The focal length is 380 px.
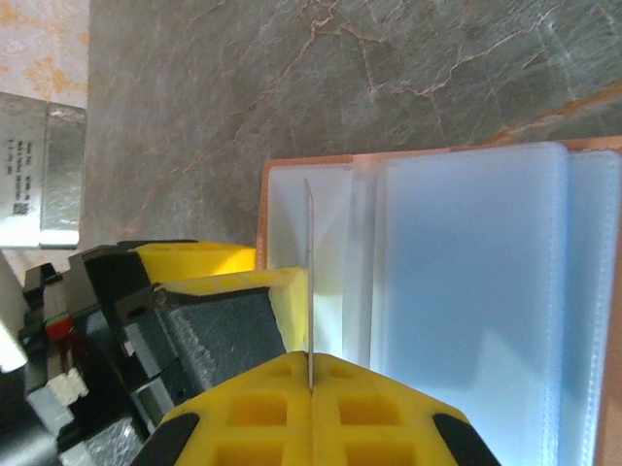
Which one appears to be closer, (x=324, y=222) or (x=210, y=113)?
(x=324, y=222)

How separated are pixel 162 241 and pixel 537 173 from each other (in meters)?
0.174

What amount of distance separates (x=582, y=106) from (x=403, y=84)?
61 millimetres

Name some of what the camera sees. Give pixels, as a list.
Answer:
- card [309,271]

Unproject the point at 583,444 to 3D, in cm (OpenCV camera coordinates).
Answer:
(6.6, 5.2, 9.2)

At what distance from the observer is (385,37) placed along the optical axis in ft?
0.489

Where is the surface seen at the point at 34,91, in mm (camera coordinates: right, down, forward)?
(-393, -194, 527)

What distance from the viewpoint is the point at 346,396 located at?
2.78 inches

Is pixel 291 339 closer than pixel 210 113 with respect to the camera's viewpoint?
Yes

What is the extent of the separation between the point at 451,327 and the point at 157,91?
0.306 meters

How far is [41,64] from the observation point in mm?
529

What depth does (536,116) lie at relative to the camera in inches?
4.32

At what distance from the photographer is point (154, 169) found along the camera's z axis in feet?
1.066

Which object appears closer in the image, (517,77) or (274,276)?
(517,77)

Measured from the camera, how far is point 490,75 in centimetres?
12.0

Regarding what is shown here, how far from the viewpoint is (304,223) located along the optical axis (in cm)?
16.8

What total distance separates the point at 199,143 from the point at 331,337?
17.3 cm

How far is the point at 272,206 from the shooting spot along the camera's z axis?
186 millimetres
